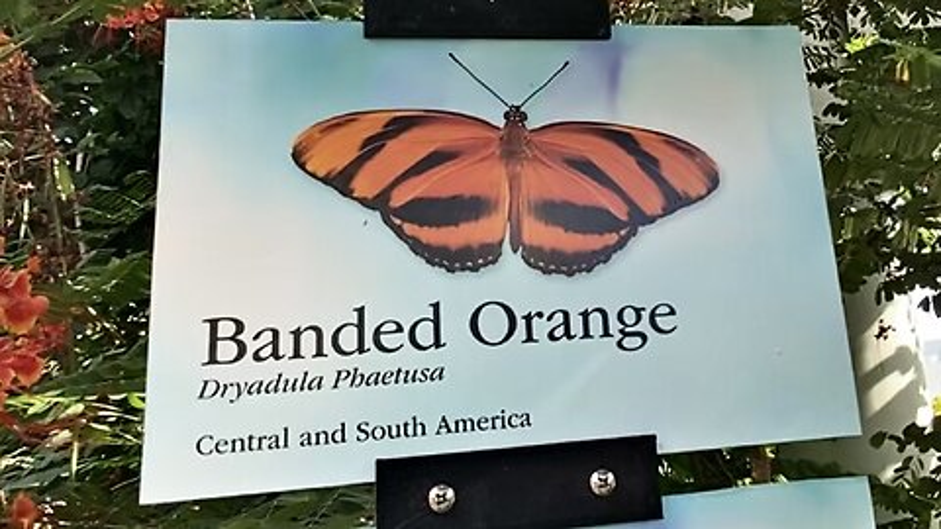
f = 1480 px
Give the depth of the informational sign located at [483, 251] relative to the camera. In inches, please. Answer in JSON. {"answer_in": 17.8}
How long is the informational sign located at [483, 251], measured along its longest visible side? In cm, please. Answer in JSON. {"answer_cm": 20.5}
